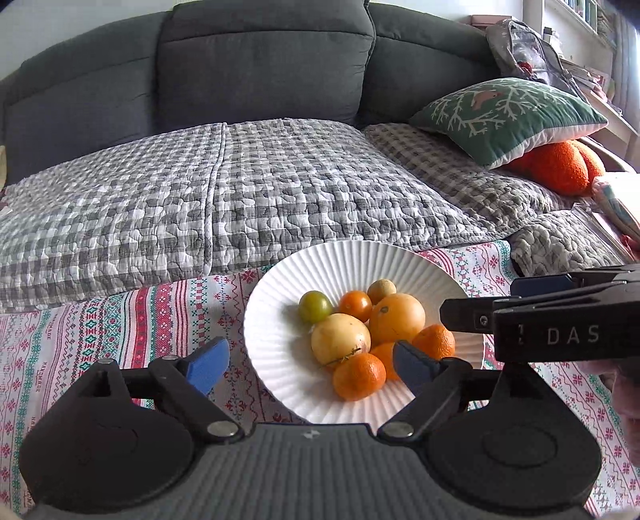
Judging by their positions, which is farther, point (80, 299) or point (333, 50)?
point (333, 50)

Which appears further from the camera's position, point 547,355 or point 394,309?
point 394,309

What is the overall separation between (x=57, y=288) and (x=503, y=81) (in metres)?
0.873

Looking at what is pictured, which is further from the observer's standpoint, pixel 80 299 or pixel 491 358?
pixel 80 299

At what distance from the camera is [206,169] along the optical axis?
1.319 ft

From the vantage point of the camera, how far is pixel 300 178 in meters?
0.392

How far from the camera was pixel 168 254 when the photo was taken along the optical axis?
30.5cm

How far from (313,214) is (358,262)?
3.37 inches

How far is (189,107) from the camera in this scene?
0.637m

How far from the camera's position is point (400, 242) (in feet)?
1.154

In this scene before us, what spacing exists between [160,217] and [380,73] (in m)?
0.712

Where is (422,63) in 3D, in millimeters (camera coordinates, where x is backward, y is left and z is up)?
(-667, -325, 617)

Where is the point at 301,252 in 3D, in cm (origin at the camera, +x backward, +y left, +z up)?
(-30.7, 1.0, 2.2)

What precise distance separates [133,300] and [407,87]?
2.722ft

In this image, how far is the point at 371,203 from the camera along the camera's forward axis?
0.365 meters

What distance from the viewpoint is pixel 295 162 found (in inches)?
17.65

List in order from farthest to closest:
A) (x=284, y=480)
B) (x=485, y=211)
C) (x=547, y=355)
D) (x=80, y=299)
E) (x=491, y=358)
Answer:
(x=485, y=211) → (x=80, y=299) → (x=491, y=358) → (x=547, y=355) → (x=284, y=480)

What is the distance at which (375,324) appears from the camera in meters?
0.248

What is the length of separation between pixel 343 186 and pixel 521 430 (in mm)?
367

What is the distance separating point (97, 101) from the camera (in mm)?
555

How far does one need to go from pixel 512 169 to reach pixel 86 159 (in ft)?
3.167

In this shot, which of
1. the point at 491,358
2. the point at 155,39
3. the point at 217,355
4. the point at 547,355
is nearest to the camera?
the point at 547,355

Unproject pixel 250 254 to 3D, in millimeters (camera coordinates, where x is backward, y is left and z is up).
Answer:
(-333, 69, 22)
